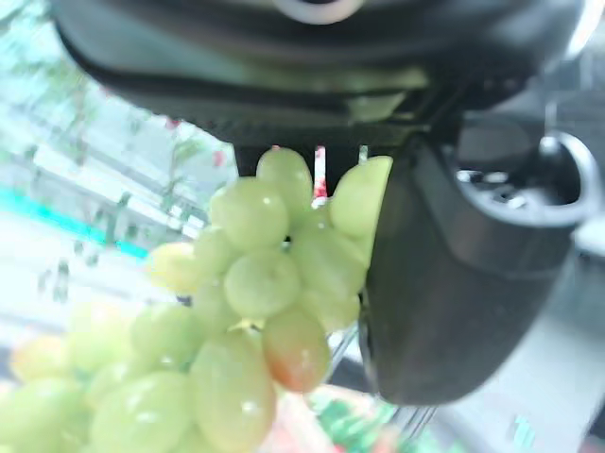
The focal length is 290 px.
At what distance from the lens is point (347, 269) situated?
0.083 m

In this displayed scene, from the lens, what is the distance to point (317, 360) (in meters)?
0.085

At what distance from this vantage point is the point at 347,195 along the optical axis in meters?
0.087

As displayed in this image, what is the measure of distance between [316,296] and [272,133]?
4.7 centimetres

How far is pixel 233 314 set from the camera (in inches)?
3.36

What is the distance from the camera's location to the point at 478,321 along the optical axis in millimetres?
70

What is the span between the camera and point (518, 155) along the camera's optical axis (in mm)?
64

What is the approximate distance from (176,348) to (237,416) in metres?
0.026

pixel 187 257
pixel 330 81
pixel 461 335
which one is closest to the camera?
pixel 330 81

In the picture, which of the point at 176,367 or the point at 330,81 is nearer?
the point at 330,81

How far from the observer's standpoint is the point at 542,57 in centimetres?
4.7

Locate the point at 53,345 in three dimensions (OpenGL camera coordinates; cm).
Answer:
(-9.1, -3.9, -9.9)

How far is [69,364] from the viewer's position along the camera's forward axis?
86 millimetres

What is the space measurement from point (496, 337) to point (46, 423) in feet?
0.411

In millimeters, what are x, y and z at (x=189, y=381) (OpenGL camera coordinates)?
(-32, -39, -75)

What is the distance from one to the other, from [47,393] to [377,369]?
0.318 ft

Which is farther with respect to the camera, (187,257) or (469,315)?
(187,257)

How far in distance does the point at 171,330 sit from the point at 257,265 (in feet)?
0.103

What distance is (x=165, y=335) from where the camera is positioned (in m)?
0.083

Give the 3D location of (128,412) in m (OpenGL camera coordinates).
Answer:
(-0.044, -0.043, -0.068)

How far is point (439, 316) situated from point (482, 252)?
20 millimetres

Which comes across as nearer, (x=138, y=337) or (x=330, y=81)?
(x=330, y=81)

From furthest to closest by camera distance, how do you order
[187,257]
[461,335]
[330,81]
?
[187,257] > [461,335] > [330,81]
